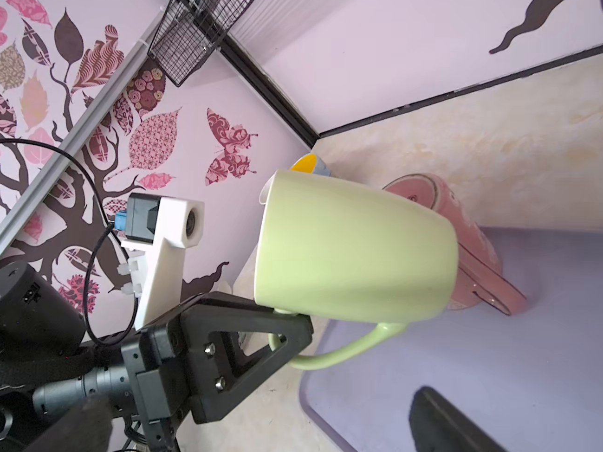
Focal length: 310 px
Q1. To get my fingers lined up with the green mug at [357, 255], which way and how far do I move sideways in centimeters? Format: JSON Count right as positive.
A1. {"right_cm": 4.9}

Q2. What distance is the pink mug at [481, 285] from the robot's fingertips in centimeters? Format: JSON
A2. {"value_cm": 25.9}

Q3. Horizontal alignment with the lavender tray at [586, 380] requires moving which way, left or right? Format: JSON
A3. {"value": "right"}

Q4. Is the gripper going to be short of the lavender tray at [586, 380] even after moving 20 cm in the direction it points? Format: JSON
A4. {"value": false}

Q5. Is the gripper going to be short of the green mug at [357, 255] even after moving 17 cm in the direction it points? Format: JSON
A5. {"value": false}

